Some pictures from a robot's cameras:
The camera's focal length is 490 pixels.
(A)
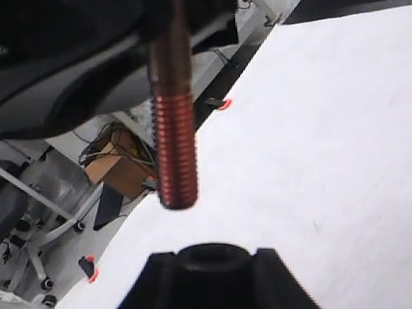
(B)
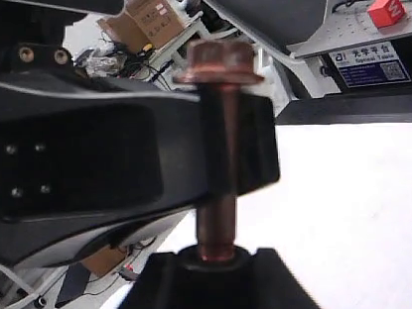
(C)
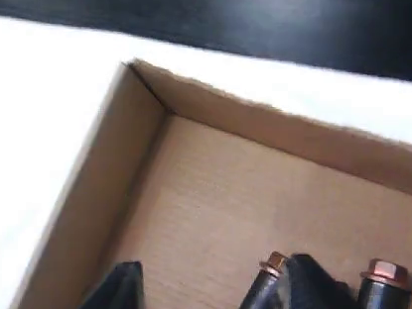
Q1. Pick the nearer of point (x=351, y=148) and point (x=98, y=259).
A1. point (x=351, y=148)

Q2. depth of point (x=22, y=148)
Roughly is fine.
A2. approx. 26 cm

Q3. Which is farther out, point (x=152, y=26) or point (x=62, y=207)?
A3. point (x=152, y=26)

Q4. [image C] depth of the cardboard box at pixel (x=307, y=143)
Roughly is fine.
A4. approx. 21 cm

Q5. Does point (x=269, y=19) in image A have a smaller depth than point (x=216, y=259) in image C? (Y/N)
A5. N

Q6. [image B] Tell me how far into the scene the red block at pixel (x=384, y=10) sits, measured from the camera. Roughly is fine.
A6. approx. 65 cm

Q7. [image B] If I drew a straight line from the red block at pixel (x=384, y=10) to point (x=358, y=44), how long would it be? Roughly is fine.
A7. approx. 6 cm

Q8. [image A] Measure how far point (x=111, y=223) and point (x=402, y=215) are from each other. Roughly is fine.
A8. approx. 201 cm

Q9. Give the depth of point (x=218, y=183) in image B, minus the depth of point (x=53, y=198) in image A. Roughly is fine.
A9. -266 cm

